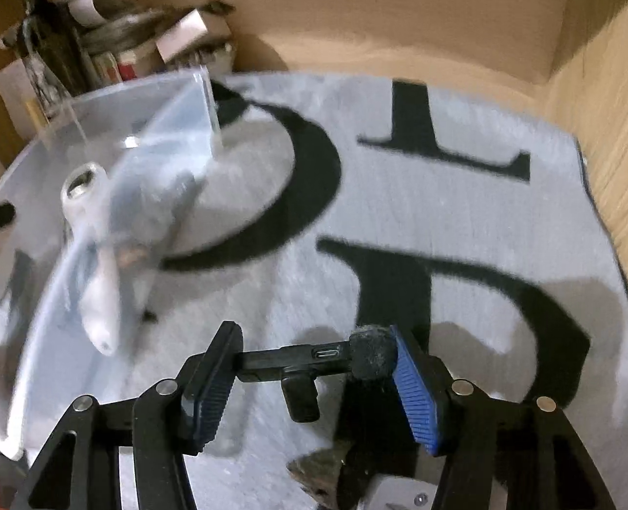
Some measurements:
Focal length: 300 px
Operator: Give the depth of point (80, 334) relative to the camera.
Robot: 14.6 centimetres
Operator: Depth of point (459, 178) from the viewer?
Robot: 21.7 centimetres
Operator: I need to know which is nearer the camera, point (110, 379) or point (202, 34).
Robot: point (110, 379)
